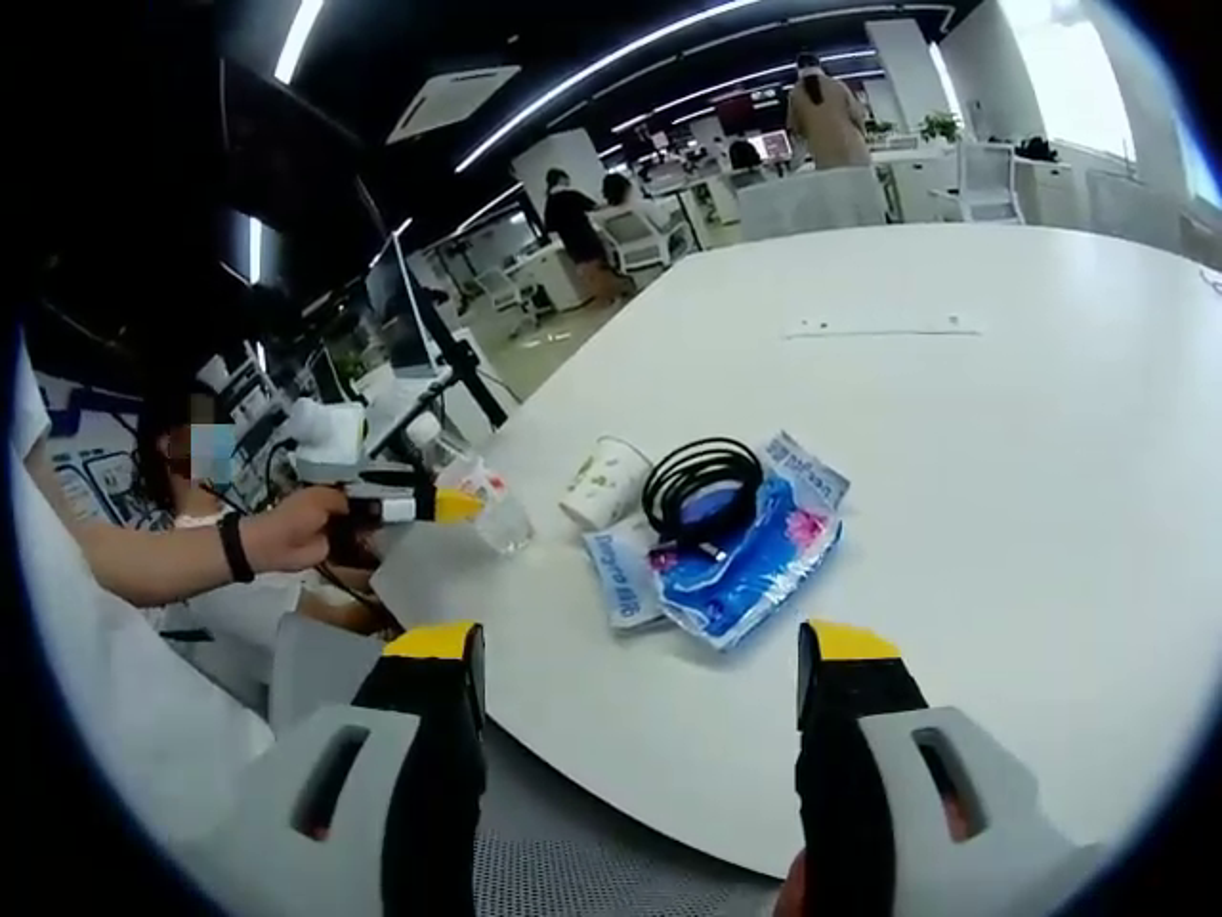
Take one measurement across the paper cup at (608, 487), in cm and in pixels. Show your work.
Physical size: about 9.0 cm
Opposite edges: (582, 528), (635, 447)
Size in the image = sqrt((635 - 582)^2 + (528 - 447)^2) = 97 px
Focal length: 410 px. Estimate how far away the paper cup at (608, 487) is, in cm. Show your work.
Depth = focal length * physical size / size in the image = 410 * 9.0 / 97 = 38.0 cm
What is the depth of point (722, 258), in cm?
98.5
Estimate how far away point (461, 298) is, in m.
4.717
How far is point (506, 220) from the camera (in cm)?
456.0
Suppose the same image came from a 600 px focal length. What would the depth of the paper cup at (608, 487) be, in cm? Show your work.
Depth = focal length * physical size / size in the image = 600 * 9.0 / 97 = 55.7 cm
